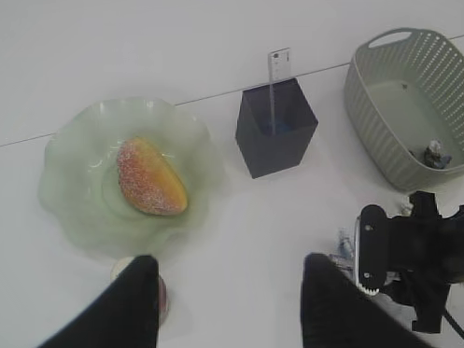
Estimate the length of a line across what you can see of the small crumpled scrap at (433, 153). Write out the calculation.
Actual size ≈ 3.5 cm
Edge pixels: (426, 148), (446, 164)
Size in pixels = √((446 - 426)² + (164 - 148)²) = 26 px
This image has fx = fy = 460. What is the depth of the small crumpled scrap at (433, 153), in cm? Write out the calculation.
Depth = focal length · actual size / size in pixels = 460 · 3.5 / 26 = 61.9 cm
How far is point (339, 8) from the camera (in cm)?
78.4
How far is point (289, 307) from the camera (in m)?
0.550
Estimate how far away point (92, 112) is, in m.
0.597
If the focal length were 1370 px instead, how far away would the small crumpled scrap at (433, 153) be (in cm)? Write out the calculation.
Depth = focal length · actual size / size in pixels = 1370 · 3.5 / 26 = 184.4 cm
